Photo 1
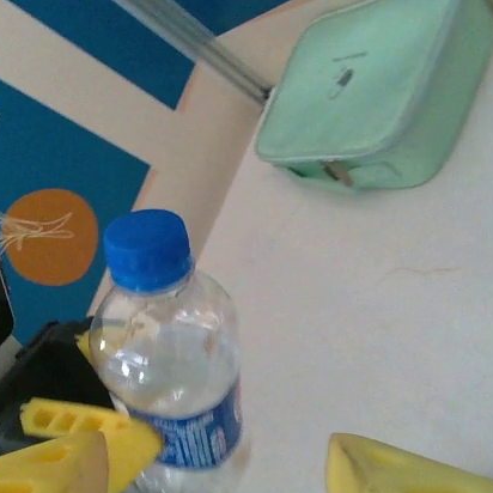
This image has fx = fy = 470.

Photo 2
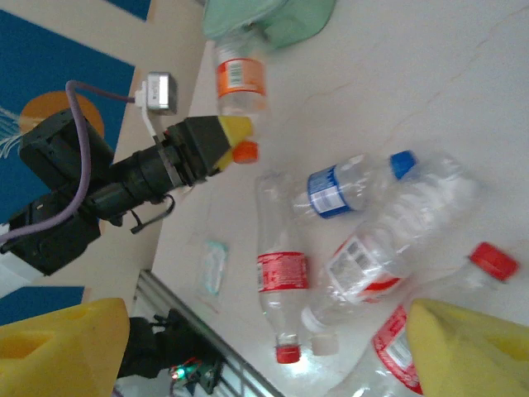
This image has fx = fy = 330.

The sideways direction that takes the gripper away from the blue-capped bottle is left.
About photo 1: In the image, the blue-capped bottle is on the left.
